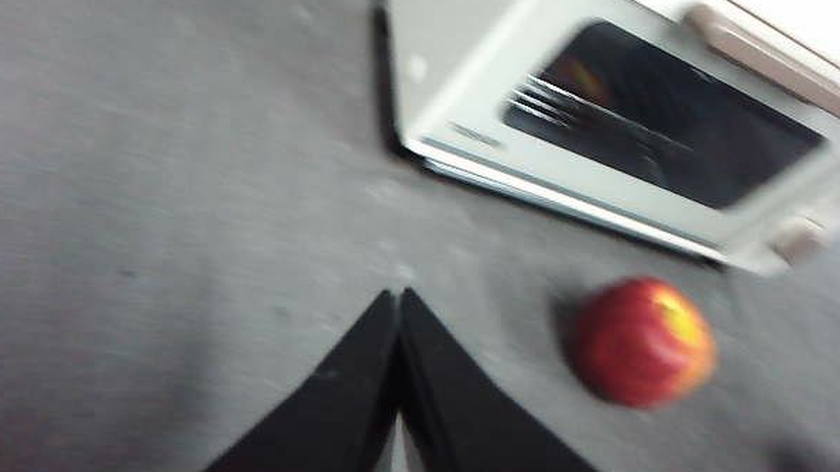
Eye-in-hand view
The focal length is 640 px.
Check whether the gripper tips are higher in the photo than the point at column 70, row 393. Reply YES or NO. YES
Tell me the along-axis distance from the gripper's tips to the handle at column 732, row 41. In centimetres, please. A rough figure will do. 22 centimetres
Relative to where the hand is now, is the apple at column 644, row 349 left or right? right
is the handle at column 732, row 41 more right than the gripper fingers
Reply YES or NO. YES
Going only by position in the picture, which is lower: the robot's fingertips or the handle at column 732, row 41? the robot's fingertips
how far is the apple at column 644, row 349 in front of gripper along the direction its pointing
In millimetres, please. 195 millimetres
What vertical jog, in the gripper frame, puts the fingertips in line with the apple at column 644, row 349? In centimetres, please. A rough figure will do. down: 16 centimetres
